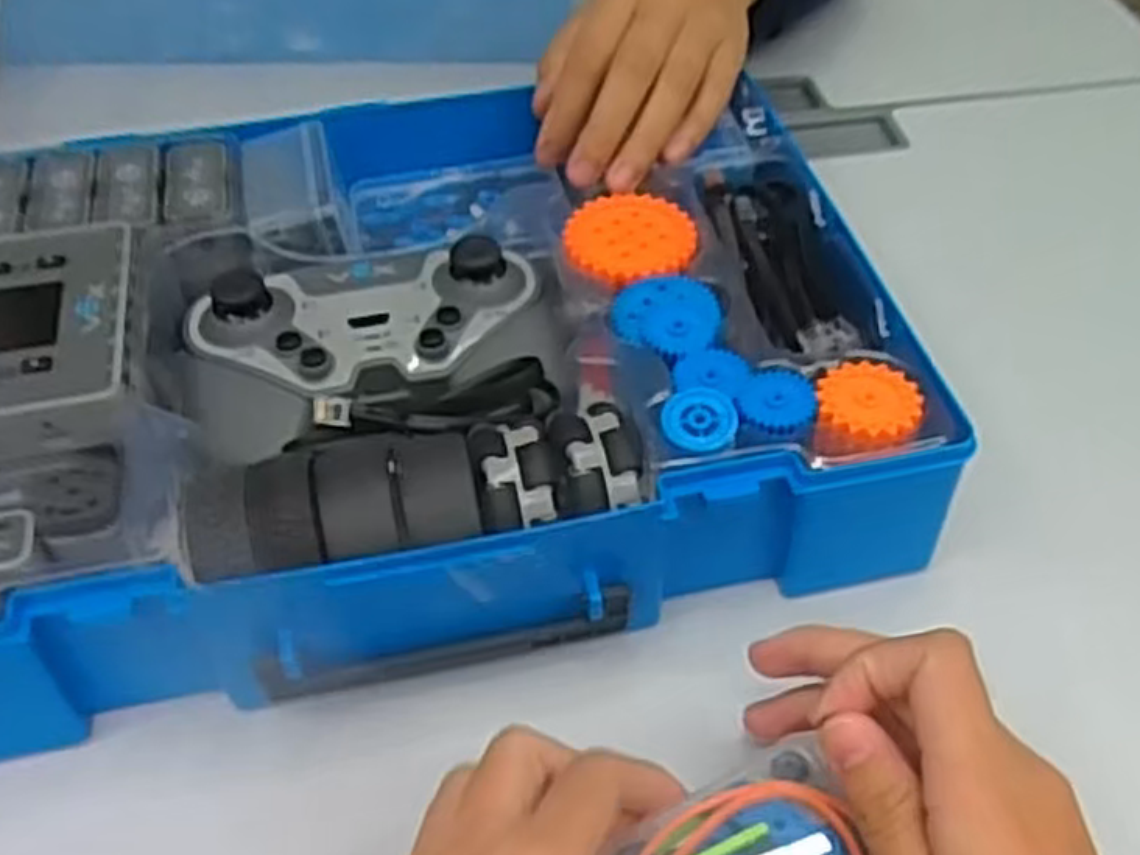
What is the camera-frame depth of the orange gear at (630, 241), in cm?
44.1
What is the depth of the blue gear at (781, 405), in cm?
37.7
